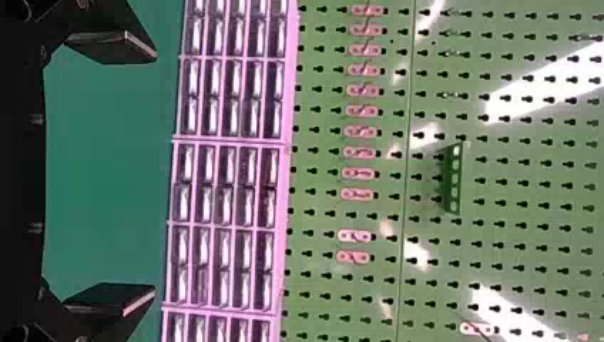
3D dist pixel (418, 174) to pixel (200, 311) ... 55.6 centimeters.
pixel (418, 174) z-depth ... 72.9 centimeters.
viewer distance to pixel (71, 174) ... 36.7 centimeters.
pixel (465, 275) depth ... 71.4 centimeters.
farther of pixel (419, 207) and pixel (200, 311) ... Pixel (419, 207).
sensor-to-pixel (465, 193) distance ... 66.1 centimeters.
pixel (240, 324) distance from viewpoint ... 59.7 centimeters.
